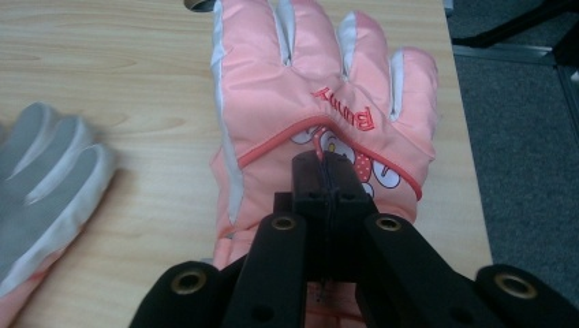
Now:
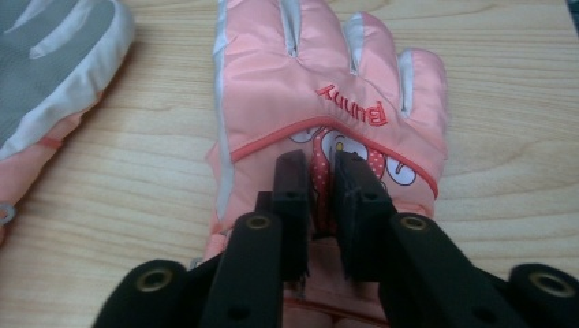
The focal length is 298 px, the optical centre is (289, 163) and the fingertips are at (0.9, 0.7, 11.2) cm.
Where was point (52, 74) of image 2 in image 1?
[43, 219]
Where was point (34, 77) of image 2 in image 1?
[28, 223]
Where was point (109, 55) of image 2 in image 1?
[91, 195]
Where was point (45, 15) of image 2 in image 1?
[42, 159]
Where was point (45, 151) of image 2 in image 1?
[33, 283]
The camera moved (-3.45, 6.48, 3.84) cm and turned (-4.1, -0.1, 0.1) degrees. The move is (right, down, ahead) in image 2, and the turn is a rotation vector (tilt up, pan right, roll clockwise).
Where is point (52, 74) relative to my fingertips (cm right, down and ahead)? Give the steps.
In image 1: (43, 219)
Lens distortion: small
With the camera's turn undone = (43, 219) rotated by (4.1, 0.1, -0.1) degrees = (47, 198)
Parallax in y = 198 − 74 = 124 px
Pixels from centre = 198 − 163 = 35 px
Depth = (focal length × move down − pixels from centre × move ahead) ÷ parallax = (298 × 6.48 − 35 × 3.84) ÷ 124 = (1931.04 − 134.4) ÷ 124 = 1796.64 ÷ 124 = 14.5 cm
Right of the camera = (x − centre x) × depth ÷ focal length = (52 − 289) × 14.5 ÷ 298 = -11.5 cm
Down from the camera = (y − centre y) × depth ÷ focal length = (74 − 163) × 14.5 ÷ 298 = -4.3 cm
From the fingertips = (right, down, depth) − fingertips = (-11.5, -4.3, 14.5) − (0.9, 0.7, 11.2) = (-12.4, -5.0, 3.3) cm
Is that point where the fingertips would close? no
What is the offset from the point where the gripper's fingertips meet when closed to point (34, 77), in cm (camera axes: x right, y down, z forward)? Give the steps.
In image 1: (28, 223)
Lens distortion: small
With the camera's turn undone = (28, 223) rotated by (4.1, 0.1, -0.1) degrees = (32, 201)
Parallax in y = 201 − 77 = 124 px
Pixels from centre = 201 − 163 = 38 px
Depth = (focal length × move down − pixels from centre × move ahead) ÷ parallax = (298 × 6.48 − 38 × 3.84) ÷ 124 = (1931.04 − 145.92) ÷ 124 = 1785.12 ÷ 124 = 14.4 cm
Right of the camera = (x − centre x) × depth ÷ focal length = (34 − 289) × 14.4 ÷ 298 = -12.3 cm
Down from the camera = (y − centre y) × depth ÷ focal length = (77 − 163) × 14.4 ÷ 298 = -4.2 cm
From the fingertips = (right, down, depth) − fingertips = (-12.3, -4.2, 14.4) − (0.9, 0.7, 11.2) = (-13.2, -4.9, 3.2) cm
Is that point where the fingertips would close? no
